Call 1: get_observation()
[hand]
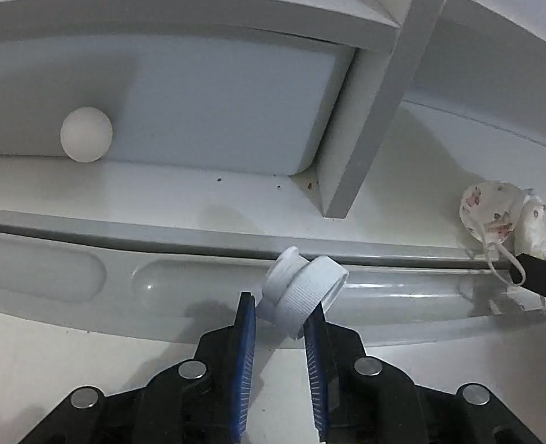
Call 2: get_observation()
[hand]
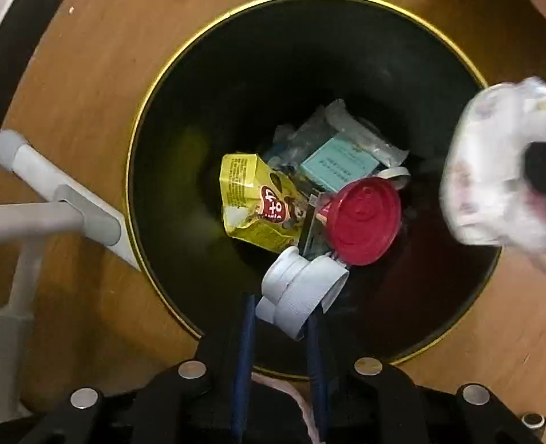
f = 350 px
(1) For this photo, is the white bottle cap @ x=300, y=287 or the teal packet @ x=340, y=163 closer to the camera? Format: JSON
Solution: {"answer": "white bottle cap"}
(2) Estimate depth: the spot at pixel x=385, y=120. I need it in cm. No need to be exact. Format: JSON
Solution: {"answer_cm": 32}
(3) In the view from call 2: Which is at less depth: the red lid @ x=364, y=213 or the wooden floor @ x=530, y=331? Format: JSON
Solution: {"answer": "red lid"}
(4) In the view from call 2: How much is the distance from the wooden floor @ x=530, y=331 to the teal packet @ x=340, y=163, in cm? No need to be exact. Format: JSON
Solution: {"answer_cm": 40}
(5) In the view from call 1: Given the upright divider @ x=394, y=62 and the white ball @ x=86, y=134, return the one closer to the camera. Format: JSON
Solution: {"answer": "upright divider"}
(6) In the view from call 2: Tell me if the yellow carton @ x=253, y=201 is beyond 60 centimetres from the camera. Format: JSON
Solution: {"answer": false}
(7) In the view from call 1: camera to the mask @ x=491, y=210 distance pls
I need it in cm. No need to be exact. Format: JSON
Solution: {"answer_cm": 18}
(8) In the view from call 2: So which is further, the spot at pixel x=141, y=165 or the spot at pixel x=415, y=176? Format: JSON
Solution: {"answer": "spot at pixel x=415, y=176"}
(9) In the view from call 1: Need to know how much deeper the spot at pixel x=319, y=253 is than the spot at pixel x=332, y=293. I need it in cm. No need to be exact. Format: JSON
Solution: {"answer_cm": 3}
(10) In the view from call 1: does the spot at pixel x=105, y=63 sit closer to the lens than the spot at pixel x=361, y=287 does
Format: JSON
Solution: {"answer": true}
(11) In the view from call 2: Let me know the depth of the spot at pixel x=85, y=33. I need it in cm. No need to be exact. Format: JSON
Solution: {"answer_cm": 49}
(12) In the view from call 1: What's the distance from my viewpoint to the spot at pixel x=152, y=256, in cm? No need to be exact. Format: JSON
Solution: {"answer_cm": 14}
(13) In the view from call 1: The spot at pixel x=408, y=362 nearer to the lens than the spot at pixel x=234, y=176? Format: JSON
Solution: {"answer": true}
